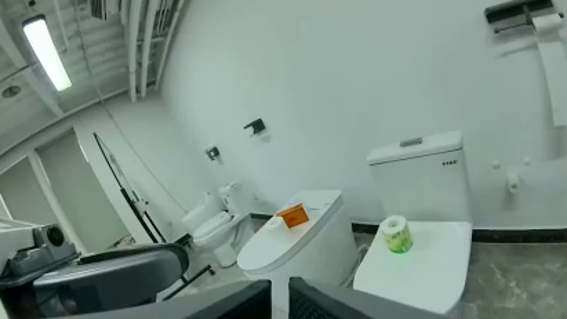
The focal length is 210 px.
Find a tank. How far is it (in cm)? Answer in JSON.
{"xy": [421, 176], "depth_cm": 67.4}
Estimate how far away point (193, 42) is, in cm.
184.7
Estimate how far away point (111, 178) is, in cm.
272.5
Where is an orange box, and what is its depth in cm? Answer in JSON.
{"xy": [295, 216], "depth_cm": 106.9}
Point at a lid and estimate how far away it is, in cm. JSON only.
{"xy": [276, 242], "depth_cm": 100.7}
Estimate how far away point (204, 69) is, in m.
1.939
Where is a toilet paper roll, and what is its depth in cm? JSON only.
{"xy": [396, 232], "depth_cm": 63.0}
